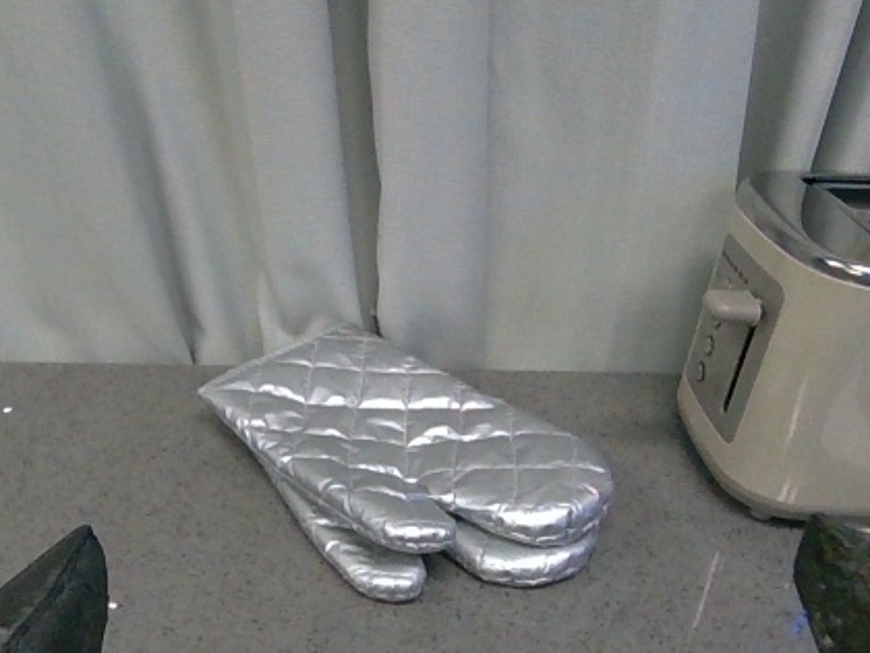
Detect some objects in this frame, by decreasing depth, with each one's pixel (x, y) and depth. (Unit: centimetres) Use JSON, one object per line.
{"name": "silver oven mitt", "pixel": [384, 446], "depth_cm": 54.4}
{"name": "silver oven mitt", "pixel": [378, 573], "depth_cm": 46.7}

